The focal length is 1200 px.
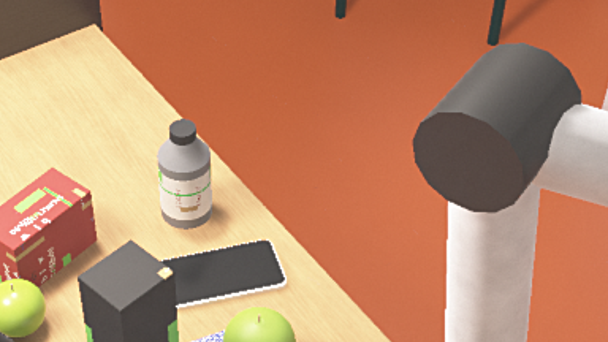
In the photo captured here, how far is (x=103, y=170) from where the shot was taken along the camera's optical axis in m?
1.469

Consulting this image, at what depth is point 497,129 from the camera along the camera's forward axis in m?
0.790

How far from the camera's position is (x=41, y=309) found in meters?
1.255

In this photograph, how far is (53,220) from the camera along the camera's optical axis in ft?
4.240

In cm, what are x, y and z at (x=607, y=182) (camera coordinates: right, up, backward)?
(20.3, -0.9, -84.3)

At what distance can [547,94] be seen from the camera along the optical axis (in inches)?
32.40

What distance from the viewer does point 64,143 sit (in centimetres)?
150.3

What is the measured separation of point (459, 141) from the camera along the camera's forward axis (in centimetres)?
81.2

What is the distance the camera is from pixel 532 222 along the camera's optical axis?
2.880 ft
